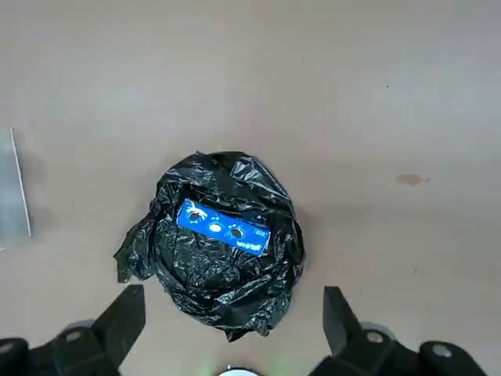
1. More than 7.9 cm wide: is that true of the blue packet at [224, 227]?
no
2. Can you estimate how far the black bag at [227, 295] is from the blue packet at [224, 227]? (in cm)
About 17.0 cm apart.
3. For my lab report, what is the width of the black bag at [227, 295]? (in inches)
The black bag at [227, 295]: about 13.1 in.
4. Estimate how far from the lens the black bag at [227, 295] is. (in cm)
65.2 cm from the camera.
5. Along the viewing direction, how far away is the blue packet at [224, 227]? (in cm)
That's 58.0 cm.
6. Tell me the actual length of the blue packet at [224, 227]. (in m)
0.179 m, roughly.
